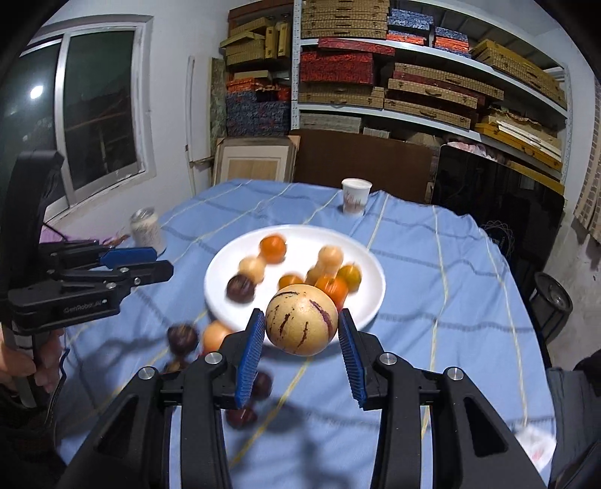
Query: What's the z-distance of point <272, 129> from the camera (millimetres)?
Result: Looks like 1454 millimetres.
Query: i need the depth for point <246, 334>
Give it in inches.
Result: 3.8 inches, roughly.
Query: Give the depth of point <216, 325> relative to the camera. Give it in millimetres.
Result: About 250 millimetres.
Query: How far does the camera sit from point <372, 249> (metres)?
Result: It's roughly 0.443 metres from the lens.
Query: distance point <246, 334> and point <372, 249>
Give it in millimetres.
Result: Just about 387 millimetres.
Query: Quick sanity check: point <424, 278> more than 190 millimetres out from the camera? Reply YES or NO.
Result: YES
